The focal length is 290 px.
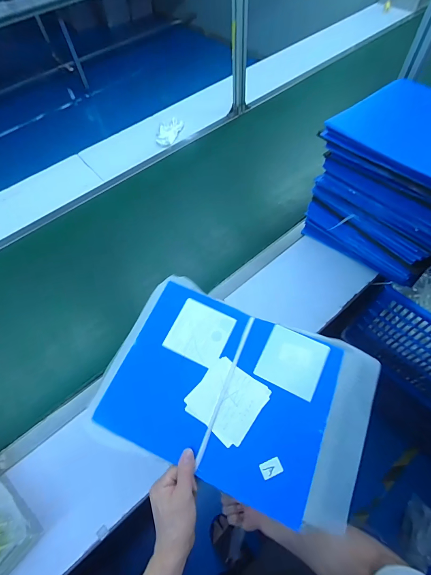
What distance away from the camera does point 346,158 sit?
692 millimetres

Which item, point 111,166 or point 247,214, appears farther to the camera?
point 111,166

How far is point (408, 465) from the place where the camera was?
1260mm

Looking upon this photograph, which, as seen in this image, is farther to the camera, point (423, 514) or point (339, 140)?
point (423, 514)

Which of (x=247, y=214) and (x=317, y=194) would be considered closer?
(x=317, y=194)

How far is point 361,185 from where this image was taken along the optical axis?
714mm

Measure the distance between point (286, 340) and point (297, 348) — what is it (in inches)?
0.92

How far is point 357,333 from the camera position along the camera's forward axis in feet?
3.695

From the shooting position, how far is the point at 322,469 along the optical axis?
1.470 ft

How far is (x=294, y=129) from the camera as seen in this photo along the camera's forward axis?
4.248 feet

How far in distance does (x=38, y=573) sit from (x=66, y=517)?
0.311 feet

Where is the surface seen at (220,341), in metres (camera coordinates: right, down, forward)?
(0.009, 0.095, 0.523)

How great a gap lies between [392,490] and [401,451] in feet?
0.597

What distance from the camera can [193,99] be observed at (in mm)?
1418

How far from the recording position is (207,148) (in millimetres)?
1243

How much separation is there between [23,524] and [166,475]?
36.2 cm

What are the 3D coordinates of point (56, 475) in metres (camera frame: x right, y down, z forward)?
(-0.362, 0.427, 0.672)

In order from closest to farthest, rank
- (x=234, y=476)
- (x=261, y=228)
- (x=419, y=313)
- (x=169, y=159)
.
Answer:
(x=234, y=476)
(x=419, y=313)
(x=261, y=228)
(x=169, y=159)

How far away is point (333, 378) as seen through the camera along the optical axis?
19.09 inches

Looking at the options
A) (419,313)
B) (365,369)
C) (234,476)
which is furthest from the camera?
(419,313)

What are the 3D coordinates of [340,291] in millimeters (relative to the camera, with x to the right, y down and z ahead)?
(368, 11, 866)

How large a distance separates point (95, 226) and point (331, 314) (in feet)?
2.751

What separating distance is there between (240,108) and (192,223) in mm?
650
